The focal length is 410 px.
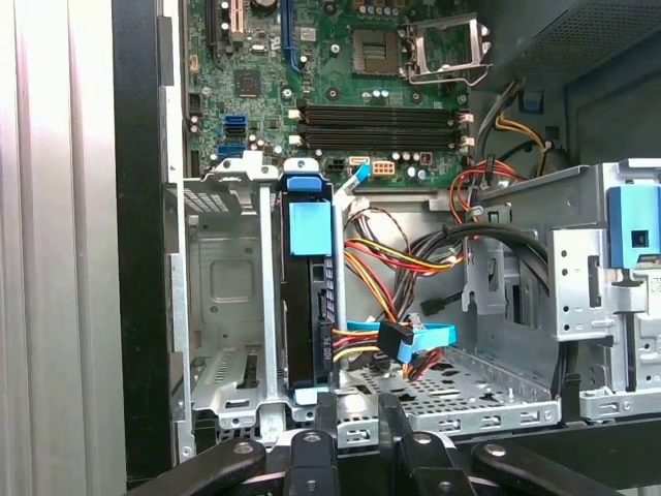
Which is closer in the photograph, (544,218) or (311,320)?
(311,320)

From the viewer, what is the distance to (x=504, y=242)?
296mm

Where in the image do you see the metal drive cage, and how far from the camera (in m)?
(223, 301), 0.343 m

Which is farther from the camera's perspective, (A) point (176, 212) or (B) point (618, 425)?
(B) point (618, 425)

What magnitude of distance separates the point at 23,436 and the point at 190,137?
27.2cm

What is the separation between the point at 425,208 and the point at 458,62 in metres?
0.13

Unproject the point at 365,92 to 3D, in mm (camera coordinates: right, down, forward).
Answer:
(30, -138, 350)

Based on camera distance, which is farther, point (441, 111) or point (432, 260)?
point (441, 111)

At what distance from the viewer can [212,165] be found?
1.073 feet

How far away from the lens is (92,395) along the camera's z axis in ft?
1.08

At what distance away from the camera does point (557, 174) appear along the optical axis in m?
0.25

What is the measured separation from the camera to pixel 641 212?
21.6 centimetres

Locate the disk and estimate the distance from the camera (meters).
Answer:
(309, 320), 0.207 meters

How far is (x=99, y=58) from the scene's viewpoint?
33.4 cm

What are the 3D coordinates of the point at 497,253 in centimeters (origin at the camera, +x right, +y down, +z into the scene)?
(13.2, 0.0, 32.2)

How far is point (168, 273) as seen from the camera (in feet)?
0.59

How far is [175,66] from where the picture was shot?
184mm

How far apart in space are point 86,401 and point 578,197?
15.36 inches
